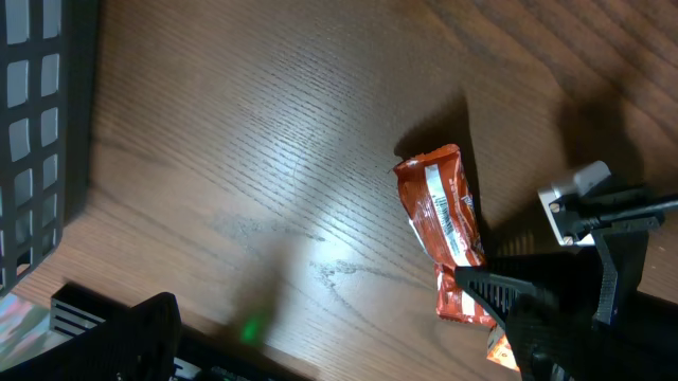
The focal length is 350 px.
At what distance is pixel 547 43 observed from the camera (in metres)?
0.211

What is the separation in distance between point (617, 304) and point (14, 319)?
613 millimetres

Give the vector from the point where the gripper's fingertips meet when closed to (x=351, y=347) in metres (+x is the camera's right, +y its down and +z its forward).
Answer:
(0.011, 0.133, 0.269)

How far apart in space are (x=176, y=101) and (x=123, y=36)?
55 mm

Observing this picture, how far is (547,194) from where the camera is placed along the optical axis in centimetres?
19.8

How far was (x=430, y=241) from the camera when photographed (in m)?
0.253

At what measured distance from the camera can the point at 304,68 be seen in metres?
0.238

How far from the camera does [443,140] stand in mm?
248

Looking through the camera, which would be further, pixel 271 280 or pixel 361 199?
pixel 271 280

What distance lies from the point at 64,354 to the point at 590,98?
281 millimetres

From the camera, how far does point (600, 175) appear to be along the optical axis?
18.5cm

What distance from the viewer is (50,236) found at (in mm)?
270

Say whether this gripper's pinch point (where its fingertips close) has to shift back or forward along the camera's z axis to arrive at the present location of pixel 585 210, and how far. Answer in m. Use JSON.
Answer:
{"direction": "forward", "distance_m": 0.083}

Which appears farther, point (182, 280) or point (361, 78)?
point (182, 280)

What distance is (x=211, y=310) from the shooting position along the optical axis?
0.367 metres

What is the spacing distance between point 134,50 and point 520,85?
0.272 meters

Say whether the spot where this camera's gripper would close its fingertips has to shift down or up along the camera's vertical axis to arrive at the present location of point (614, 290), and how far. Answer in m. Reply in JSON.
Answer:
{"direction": "down", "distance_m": 0.019}

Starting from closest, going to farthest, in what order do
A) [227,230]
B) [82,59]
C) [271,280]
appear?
[82,59] → [227,230] → [271,280]

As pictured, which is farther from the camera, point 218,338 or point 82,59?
point 218,338

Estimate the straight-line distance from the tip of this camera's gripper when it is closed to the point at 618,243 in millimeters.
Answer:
167

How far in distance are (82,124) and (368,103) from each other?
22.7 cm

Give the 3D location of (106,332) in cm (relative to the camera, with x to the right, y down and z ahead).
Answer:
(-4.9, 3.0, 7.1)

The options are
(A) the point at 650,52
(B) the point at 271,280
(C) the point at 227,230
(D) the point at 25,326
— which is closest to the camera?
(A) the point at 650,52

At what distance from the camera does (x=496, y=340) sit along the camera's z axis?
305 mm

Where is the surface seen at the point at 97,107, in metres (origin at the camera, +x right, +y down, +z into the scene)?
(-0.196, -0.067, 0.274)

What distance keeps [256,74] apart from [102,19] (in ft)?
0.381

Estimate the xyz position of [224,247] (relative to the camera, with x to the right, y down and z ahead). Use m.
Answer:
(-0.111, 0.053, 0.323)
